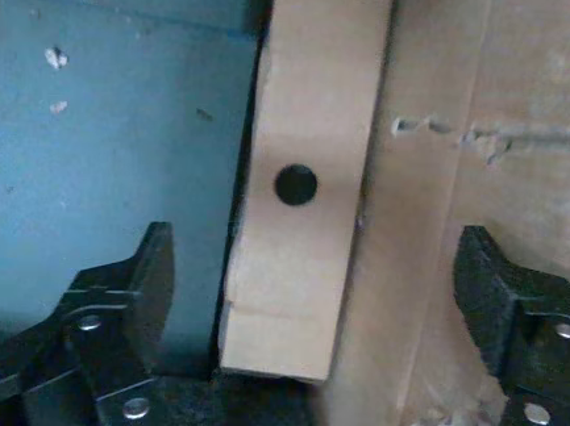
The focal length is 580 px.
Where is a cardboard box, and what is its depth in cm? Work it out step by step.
Location: (308, 229)
Opposite edges: (248, 170), (361, 189)
Apparent size = √((361 − 248)² + (189 − 170)²) = 115 px
Actual size ≈ 4.9 cm
Depth = focal length × actual size / apparent size = 580 × 4.9 / 115 = 24.7 cm
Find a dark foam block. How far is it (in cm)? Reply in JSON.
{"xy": [65, 162], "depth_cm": 27.8}
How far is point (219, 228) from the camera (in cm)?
29.6
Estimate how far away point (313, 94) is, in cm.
23.6
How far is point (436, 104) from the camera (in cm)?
19.4
